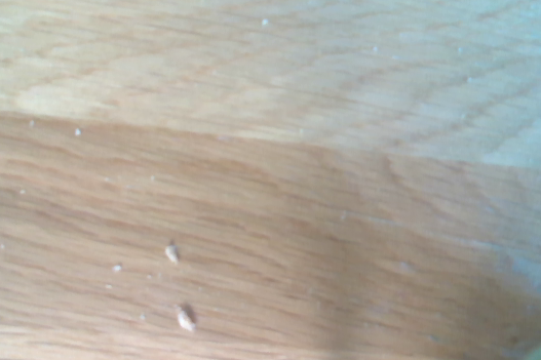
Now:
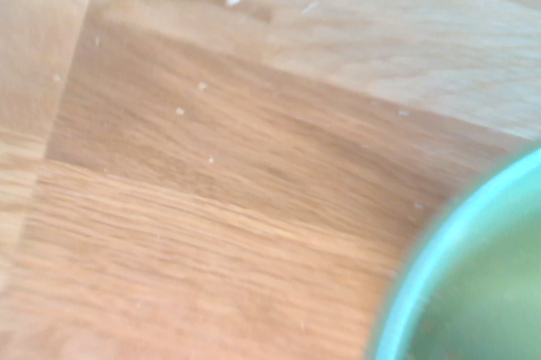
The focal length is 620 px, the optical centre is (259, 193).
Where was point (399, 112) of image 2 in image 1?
[72, 132]
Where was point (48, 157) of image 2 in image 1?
out of view
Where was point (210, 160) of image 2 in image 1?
out of view
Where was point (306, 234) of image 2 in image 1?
out of view
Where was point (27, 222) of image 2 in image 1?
out of view
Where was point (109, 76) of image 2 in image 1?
out of view
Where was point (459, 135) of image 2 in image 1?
[170, 153]
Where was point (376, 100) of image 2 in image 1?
[32, 119]
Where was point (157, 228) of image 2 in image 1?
out of view
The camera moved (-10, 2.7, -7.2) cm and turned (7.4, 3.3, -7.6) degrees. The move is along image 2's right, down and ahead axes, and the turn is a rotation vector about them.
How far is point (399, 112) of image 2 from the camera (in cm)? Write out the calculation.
Match in image 1: (72, 132)
Lens distortion: small
With the camera's turn undone = (72, 132) rotated by (-7.4, -3.3, 7.6) degrees = (38, 185)
Shift in x = 38 - 399 = -361 px
Pixels from centre = 38 - 259 = -221 px
Depth = (focal length · move right - pixels from centre · move ahead) / shift = (620 · (-10) - (-221) · (-7.2)) / (-361) = (-6200 - 1591.2) / (-361) = -7791.2 / (-361) = 21.6 cm
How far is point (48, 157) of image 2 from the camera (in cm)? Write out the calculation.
Match in image 1: out of view, so can't triangulate
Estimated depth ≈ 19.6 cm
